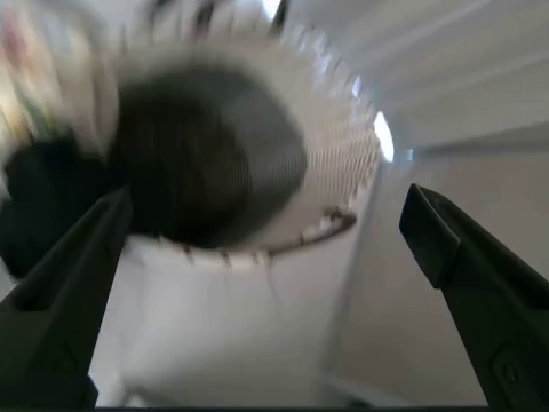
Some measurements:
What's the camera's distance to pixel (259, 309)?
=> 39.8 inches
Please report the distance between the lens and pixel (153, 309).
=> 32.0 inches
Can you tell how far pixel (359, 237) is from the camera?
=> 51.5 inches
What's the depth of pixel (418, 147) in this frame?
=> 52.6 inches
